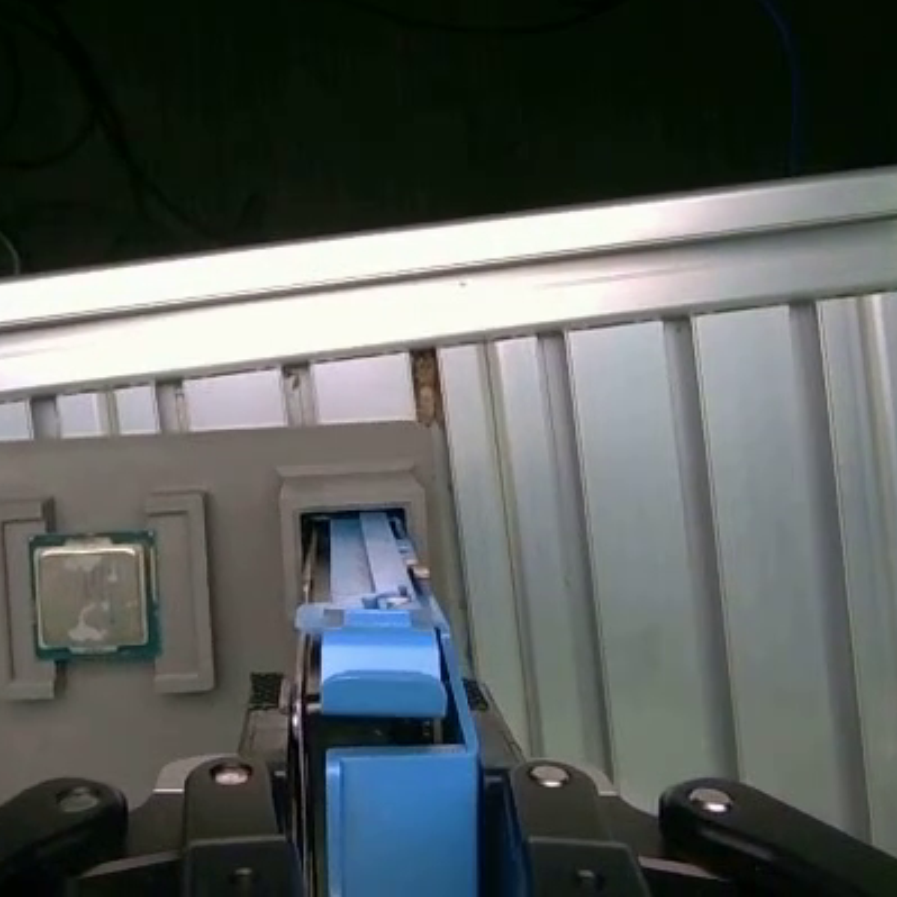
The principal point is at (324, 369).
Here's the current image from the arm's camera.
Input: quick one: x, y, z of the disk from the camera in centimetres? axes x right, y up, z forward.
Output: (0.9, -4.8, 12.8)
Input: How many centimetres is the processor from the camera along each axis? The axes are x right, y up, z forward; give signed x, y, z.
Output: (-6.8, -6.7, 26.0)
